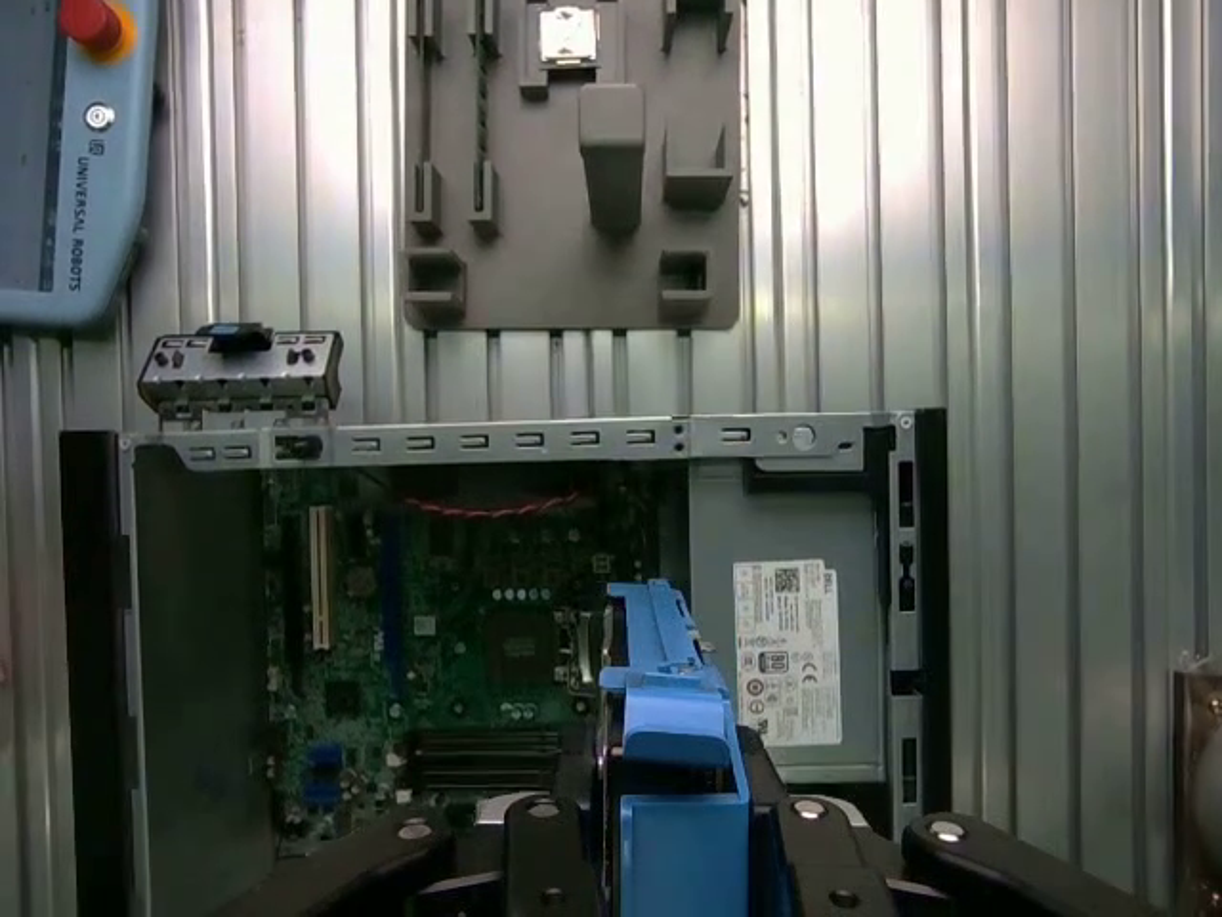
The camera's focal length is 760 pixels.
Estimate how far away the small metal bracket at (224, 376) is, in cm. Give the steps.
Actual span: about 9.1 cm
Edge pixels: (140, 376), (337, 376)
Span in pixels = 337 - 140 = 197 px
Depth = focal length * actual span / span in pixels = 760 * 9.1 / 197 = 35.1 cm
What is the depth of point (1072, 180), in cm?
46.3
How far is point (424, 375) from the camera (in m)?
0.476
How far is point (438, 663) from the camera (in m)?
0.460
